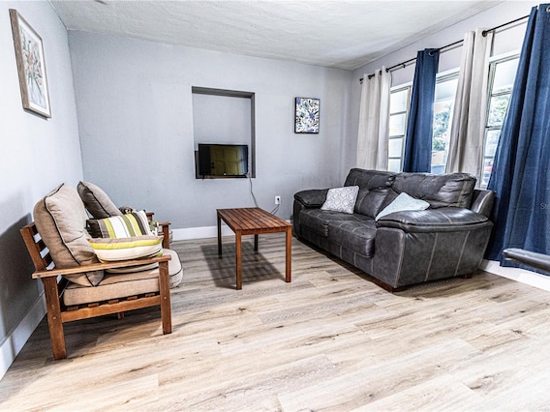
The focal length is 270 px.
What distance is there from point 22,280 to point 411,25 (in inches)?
161

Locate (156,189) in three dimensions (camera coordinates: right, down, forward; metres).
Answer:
(-1.57, -0.22, 3.56)

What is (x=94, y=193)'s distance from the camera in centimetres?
201

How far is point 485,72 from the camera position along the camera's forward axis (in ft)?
8.73

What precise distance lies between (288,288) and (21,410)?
1.71 m

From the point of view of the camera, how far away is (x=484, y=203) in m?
2.48

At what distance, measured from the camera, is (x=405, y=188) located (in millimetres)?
3093

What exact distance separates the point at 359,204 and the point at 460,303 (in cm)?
157

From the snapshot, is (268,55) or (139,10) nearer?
(139,10)

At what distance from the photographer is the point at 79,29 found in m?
2.96

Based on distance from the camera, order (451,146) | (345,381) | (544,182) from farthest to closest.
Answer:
(451,146), (544,182), (345,381)

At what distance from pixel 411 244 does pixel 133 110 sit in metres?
3.37

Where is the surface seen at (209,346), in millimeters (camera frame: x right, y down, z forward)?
(-384, 822, 1582)

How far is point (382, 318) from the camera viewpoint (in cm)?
191

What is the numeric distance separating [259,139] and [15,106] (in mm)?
2725

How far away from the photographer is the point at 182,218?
12.3 ft

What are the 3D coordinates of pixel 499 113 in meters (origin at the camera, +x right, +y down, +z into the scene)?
(2.16, -0.89, 2.73)

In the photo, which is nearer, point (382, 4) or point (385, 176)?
point (382, 4)

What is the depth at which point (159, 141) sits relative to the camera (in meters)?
3.48

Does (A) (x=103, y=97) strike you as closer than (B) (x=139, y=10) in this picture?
No

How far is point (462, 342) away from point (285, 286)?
1.25m

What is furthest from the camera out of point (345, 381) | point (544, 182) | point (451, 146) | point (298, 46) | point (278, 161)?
point (278, 161)

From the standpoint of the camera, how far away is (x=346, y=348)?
5.22 ft
